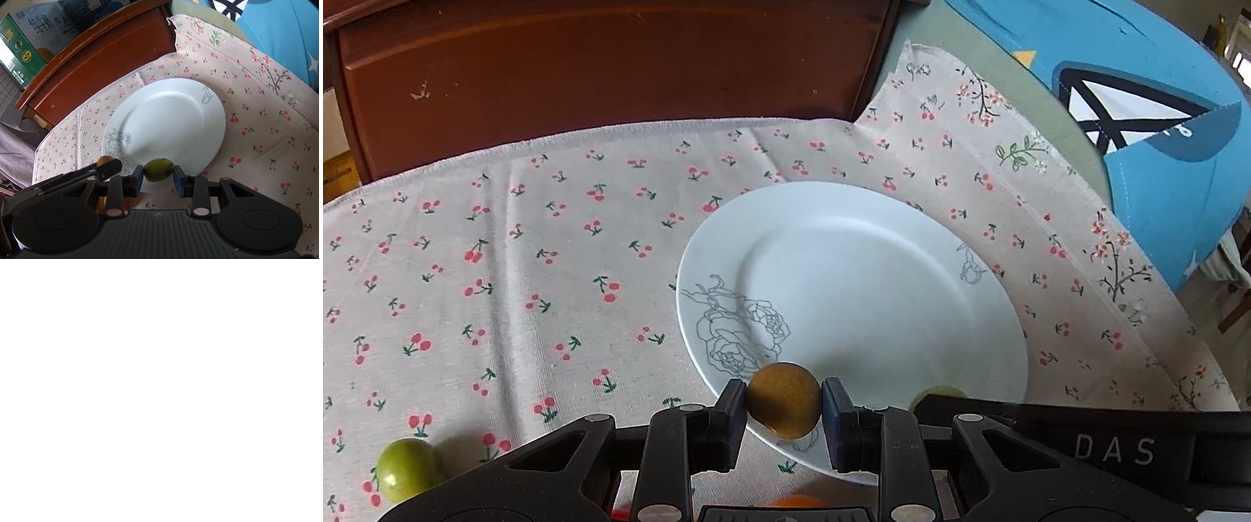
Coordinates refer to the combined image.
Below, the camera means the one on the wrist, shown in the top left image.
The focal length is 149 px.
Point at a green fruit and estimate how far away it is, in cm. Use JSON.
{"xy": [159, 169], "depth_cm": 13.6}
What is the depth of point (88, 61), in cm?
29.3
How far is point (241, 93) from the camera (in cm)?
20.3
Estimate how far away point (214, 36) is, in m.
0.180
